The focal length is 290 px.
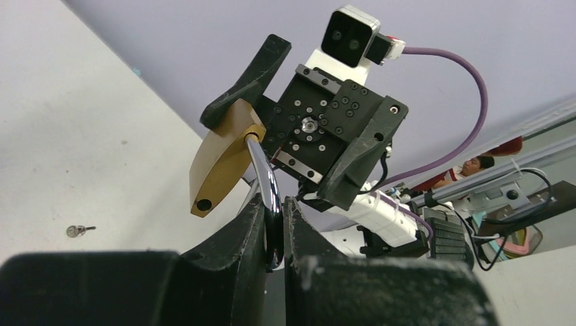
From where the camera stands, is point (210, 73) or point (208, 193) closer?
point (208, 193)

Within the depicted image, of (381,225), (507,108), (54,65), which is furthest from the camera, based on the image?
(507,108)

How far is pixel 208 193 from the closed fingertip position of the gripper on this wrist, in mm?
49

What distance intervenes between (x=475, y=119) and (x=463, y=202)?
205 mm

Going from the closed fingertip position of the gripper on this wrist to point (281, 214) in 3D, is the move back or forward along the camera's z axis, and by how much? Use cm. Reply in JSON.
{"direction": "back", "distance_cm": 2.7}

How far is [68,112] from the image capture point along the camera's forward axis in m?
0.575

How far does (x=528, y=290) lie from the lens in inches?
65.76

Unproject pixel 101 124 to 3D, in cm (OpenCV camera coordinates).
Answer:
(-39.0, -8.9, 61.4)

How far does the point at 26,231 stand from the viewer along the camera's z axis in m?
0.450

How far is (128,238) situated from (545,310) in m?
2.037

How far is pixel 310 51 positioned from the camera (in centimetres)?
66.7

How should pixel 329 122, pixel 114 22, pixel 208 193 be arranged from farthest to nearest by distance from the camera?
pixel 114 22, pixel 329 122, pixel 208 193

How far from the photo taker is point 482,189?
0.686 m

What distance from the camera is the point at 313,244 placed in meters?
0.083

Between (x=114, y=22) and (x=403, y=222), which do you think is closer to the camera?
(x=403, y=222)

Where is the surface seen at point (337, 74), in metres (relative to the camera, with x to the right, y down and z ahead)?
(0.048, -0.087, 0.276)

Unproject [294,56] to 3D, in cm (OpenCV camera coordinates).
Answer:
(1.9, -25.5, 68.1)

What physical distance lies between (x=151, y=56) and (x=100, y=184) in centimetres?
37.5

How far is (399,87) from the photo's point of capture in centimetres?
70.3

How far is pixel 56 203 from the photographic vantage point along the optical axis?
494mm

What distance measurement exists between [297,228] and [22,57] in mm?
724

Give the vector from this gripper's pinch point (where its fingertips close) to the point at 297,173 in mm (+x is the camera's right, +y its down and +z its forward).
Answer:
(15, -11, 118)

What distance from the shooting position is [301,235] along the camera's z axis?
91mm

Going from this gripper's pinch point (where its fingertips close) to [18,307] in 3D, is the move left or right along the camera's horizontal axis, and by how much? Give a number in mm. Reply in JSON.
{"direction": "left", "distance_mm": 23}

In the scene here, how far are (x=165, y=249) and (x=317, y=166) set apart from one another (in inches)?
18.32

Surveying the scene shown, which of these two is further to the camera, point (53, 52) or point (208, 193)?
point (53, 52)

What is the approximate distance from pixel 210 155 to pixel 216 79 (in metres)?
0.631
